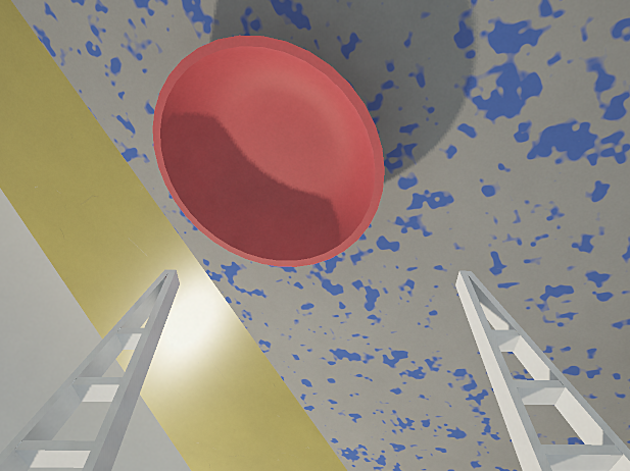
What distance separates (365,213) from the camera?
0.148 meters

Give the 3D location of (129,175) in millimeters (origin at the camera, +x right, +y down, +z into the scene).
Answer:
(-85, -27, 195)

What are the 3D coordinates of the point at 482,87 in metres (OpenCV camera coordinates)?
(0.053, -0.047, 0.136)

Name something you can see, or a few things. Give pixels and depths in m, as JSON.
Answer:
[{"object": "bowl", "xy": [269, 151], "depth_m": 0.164}]

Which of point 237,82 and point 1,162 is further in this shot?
point 1,162

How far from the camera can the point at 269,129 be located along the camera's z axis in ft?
0.521

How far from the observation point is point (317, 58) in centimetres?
12.4

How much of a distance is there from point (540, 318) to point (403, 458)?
0.432 feet

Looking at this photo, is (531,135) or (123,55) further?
(123,55)

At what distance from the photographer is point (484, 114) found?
0.459 ft

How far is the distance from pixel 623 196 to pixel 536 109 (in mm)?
43

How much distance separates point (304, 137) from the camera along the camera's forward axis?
0.157 m

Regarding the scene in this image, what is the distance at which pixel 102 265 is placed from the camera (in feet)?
0.767

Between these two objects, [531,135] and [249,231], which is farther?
[249,231]

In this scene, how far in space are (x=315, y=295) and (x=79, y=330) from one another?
1.872 meters

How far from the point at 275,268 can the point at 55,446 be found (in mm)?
129

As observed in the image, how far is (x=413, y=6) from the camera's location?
129mm

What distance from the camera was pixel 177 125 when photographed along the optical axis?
0.513 ft
